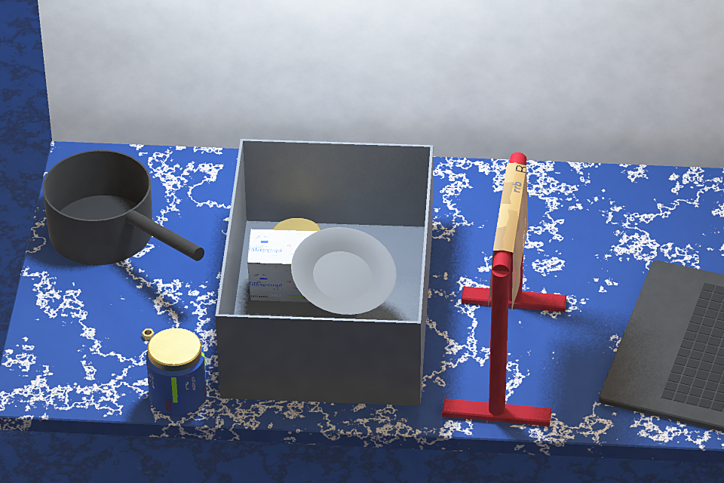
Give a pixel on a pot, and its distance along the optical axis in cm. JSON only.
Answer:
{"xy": [104, 209], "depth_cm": 485.5}

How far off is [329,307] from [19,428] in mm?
495

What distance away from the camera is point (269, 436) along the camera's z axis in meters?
4.50

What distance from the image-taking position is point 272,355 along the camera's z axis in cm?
447.5

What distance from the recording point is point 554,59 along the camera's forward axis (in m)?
4.87

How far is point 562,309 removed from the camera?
4.67m

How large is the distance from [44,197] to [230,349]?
46.8cm

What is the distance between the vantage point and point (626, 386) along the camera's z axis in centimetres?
453.6

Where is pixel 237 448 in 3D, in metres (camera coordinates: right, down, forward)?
(-0.223, 0.372, 5.453)

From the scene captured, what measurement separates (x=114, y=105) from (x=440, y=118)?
0.54 m

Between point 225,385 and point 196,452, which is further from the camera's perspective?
point 196,452

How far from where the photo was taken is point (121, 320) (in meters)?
4.67

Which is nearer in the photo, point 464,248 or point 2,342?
point 464,248

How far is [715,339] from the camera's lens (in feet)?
15.12

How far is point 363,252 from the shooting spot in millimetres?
4616

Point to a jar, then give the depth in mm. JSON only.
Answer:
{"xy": [176, 371], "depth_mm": 4455}

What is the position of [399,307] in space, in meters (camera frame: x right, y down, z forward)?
(0.058, 0.102, 4.681)

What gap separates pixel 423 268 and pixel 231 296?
1.051 ft

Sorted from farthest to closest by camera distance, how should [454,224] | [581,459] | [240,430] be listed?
[581,459] → [454,224] → [240,430]
